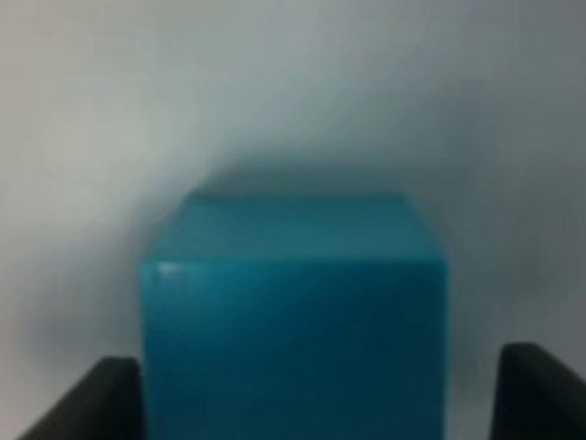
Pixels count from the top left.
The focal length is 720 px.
Question: The sky-blue cube located at column 292, row 324 is it farther from camera than point column 529, row 101?
Answer: no

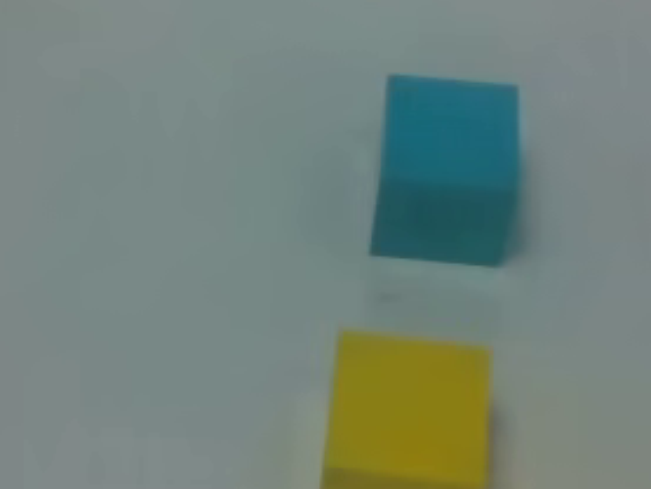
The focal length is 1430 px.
Question: Point column 153, row 128 is it farther from camera than the yellow cube located at column 407, row 438?
Answer: yes

